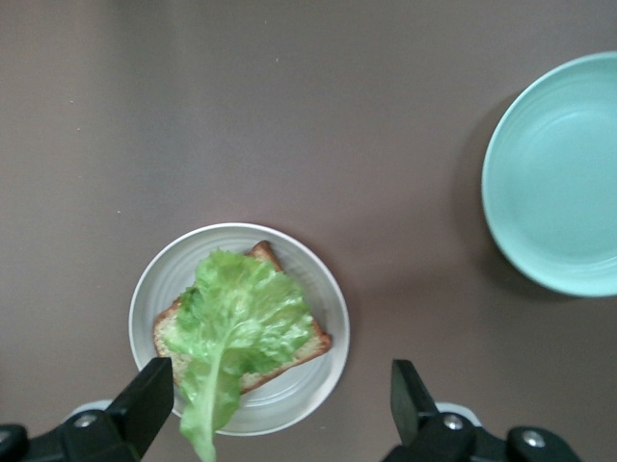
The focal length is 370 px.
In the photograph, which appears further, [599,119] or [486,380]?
[486,380]

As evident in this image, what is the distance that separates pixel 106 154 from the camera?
1.141 ft

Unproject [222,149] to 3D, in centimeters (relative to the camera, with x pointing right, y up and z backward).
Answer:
(-8.2, 7.6, -34.3)

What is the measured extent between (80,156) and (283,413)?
310 millimetres

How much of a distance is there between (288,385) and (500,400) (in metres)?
0.21

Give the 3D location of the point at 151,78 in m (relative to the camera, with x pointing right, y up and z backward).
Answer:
(-0.145, 0.141, -0.338)

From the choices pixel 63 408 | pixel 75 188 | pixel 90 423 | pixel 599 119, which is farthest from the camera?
pixel 63 408

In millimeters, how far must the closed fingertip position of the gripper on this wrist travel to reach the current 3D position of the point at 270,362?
172

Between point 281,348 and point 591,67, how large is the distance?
345mm

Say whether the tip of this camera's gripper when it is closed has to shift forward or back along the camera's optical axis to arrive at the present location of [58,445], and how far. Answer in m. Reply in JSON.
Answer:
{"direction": "back", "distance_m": 0.066}

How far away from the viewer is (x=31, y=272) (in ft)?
1.19

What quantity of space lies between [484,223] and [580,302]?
11.9 cm

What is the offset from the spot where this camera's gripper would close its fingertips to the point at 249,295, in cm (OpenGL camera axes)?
(-4.1, 0.6, -15.0)

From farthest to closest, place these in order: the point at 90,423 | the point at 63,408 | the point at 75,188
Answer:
the point at 63,408 > the point at 75,188 > the point at 90,423

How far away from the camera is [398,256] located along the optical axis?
0.35 meters

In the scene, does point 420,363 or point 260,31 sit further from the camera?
point 420,363

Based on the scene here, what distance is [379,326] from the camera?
0.36 metres

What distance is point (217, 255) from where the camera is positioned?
31.0 cm

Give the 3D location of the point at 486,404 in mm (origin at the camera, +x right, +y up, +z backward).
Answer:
(171, -168, -360)

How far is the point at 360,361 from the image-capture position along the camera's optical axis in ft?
1.18

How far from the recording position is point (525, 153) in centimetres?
32.3

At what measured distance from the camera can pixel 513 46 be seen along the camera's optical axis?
32.2 cm

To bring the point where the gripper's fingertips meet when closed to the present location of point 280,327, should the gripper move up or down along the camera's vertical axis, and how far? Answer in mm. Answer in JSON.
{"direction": "down", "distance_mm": 22}

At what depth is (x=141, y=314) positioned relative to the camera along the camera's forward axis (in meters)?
0.34

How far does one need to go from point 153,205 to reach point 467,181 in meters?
0.29

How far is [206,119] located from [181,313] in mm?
175

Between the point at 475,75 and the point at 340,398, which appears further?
the point at 340,398
